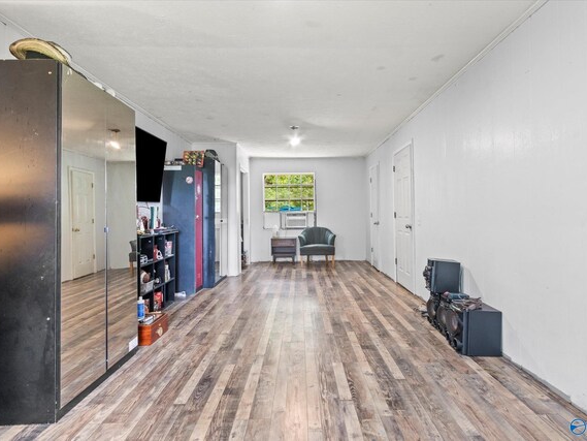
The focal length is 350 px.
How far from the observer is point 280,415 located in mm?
2042

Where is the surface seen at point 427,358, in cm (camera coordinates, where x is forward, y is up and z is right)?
(280, -111, 108)

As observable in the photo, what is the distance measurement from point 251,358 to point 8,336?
1592 millimetres

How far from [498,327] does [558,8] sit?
7.55 ft

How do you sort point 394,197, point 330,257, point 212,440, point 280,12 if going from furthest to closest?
point 330,257 > point 394,197 > point 280,12 > point 212,440

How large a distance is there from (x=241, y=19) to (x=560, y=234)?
2.62 metres

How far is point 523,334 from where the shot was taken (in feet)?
8.39

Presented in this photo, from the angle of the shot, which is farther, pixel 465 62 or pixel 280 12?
pixel 465 62

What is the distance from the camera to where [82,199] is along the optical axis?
2.32m

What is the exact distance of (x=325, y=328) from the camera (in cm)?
359

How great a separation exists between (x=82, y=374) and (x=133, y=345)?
0.73 m

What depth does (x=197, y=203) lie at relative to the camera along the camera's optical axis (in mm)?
5415

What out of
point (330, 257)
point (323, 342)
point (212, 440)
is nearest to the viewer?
point (212, 440)

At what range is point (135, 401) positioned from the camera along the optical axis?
7.39ft

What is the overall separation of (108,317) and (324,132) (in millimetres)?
4536

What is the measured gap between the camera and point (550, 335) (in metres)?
2.27

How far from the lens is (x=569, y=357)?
210 cm

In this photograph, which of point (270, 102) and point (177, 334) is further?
point (270, 102)

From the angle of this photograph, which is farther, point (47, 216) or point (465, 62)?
point (465, 62)

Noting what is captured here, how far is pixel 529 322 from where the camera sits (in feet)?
8.15

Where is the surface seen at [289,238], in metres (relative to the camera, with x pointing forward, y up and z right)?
(8.73, -0.44, -0.09)

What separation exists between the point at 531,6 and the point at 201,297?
4.77 meters

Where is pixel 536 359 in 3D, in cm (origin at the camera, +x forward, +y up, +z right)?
(241, -97, 170)
